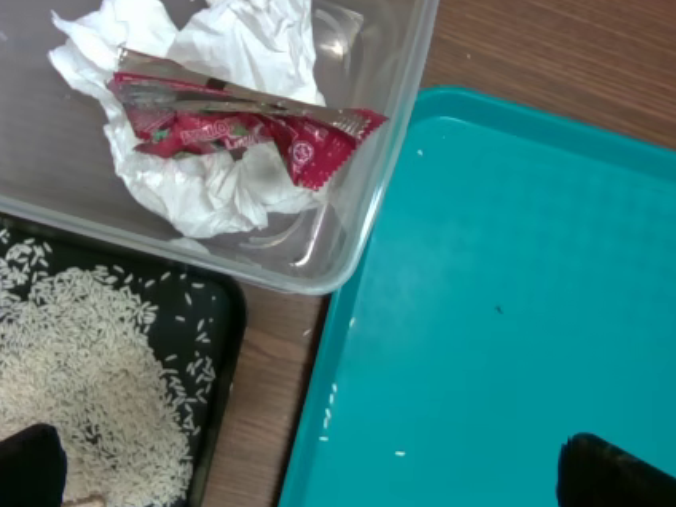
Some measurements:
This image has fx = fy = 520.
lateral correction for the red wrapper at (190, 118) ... left
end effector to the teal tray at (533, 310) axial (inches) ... 8.6
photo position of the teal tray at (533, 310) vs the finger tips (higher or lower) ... higher
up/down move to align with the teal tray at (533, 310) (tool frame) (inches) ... 3.8 down
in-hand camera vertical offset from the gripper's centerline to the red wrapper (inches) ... 1.1 up
